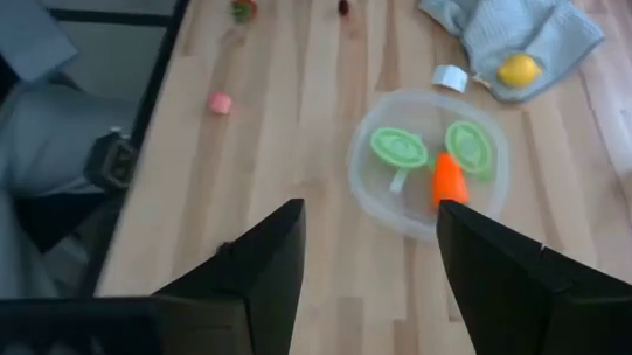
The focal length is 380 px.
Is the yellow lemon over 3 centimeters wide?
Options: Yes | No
Yes
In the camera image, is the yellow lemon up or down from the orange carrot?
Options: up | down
up
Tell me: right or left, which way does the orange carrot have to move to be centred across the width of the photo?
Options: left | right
left
